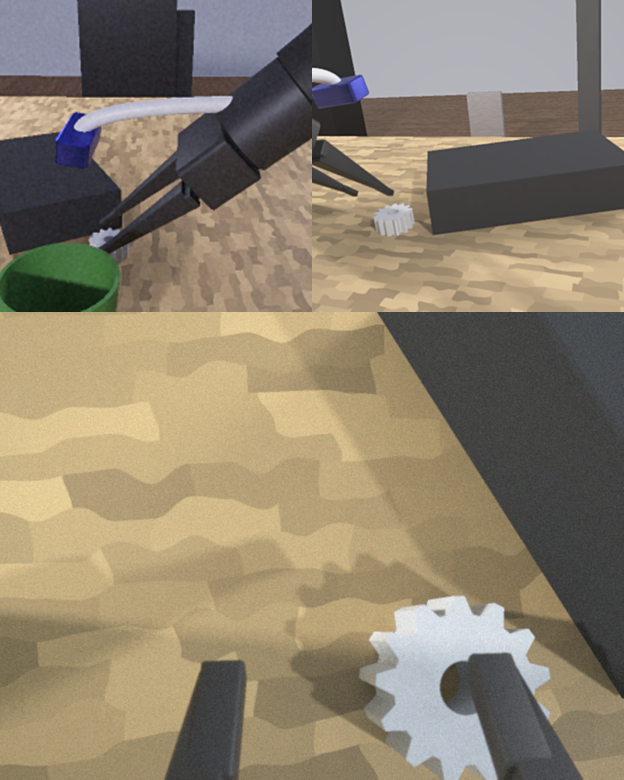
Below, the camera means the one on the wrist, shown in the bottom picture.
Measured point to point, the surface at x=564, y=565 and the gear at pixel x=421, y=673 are 5 centimeters apart.
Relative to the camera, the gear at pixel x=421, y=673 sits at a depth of 12 centimeters.
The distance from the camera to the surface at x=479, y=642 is 13 centimeters.
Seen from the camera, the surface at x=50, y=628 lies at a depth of 13 centimeters.
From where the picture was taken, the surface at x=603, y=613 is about 13 centimeters away.
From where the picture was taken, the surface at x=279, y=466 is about 15 centimeters away.
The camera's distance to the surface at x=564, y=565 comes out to 14 centimeters.
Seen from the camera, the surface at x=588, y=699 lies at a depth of 15 centimeters.
